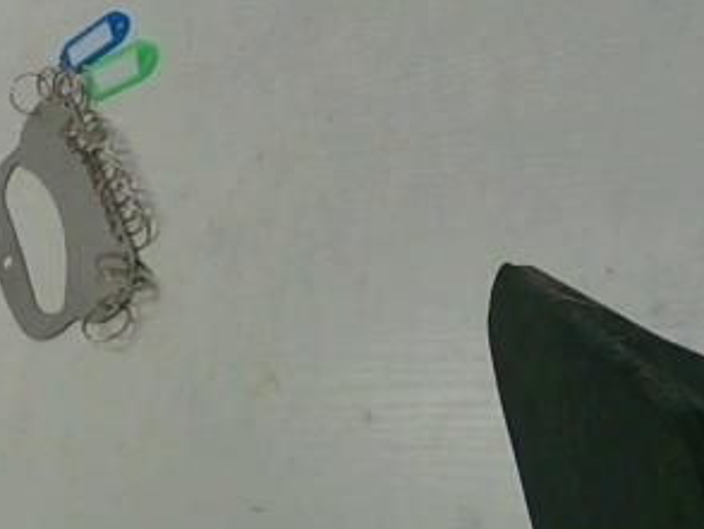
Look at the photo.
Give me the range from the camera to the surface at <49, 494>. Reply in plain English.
It's 426 mm away.
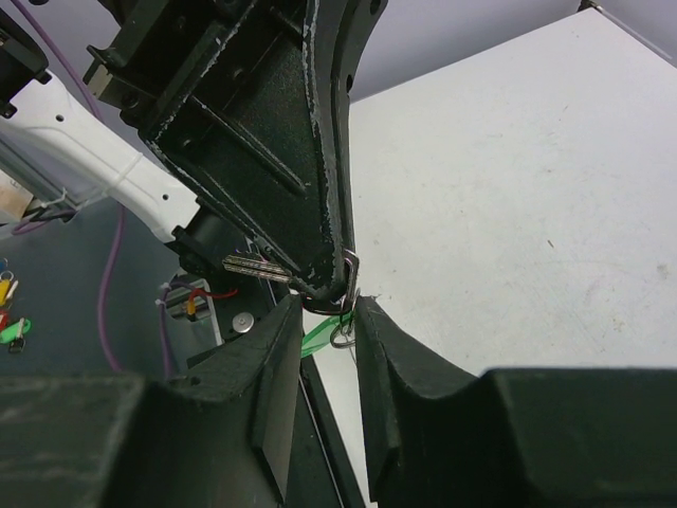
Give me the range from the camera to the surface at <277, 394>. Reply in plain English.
It's 89 mm away.
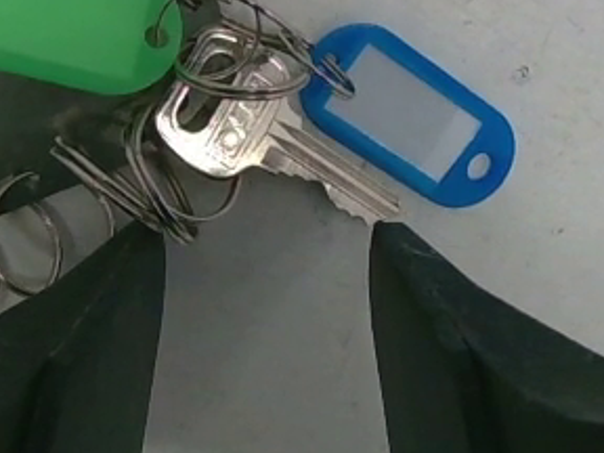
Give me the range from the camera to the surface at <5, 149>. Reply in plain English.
It's 137 mm away.
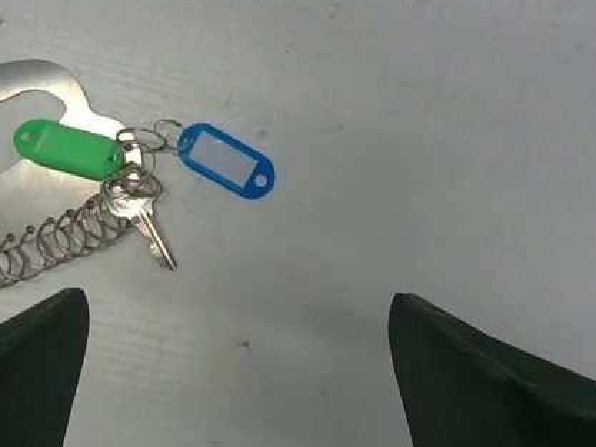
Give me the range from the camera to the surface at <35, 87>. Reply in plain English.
It's 250 mm away.
